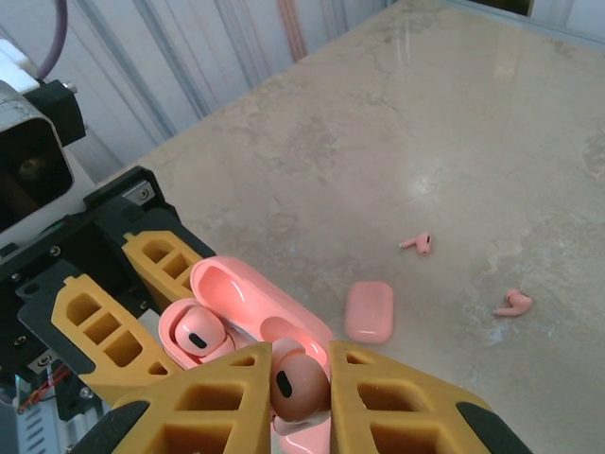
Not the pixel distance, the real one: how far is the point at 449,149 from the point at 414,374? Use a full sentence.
The point at 449,149 and the point at 414,374 sit about 43.9 centimetres from each other.
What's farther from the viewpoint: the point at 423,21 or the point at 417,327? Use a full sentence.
Between the point at 423,21 and the point at 417,327, the more distant from the lens is the point at 423,21.
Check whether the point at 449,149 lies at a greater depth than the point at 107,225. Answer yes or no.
Yes
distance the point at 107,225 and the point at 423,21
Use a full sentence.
The estimated distance from the point at 423,21 to the point at 107,225 is 67.4 centimetres.
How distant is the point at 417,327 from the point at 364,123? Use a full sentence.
The real-world distance between the point at 364,123 and the point at 417,327 is approximately 30.4 centimetres.
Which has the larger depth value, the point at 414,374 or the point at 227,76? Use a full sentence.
For the point at 414,374 versus the point at 227,76, the deeper object is the point at 227,76.
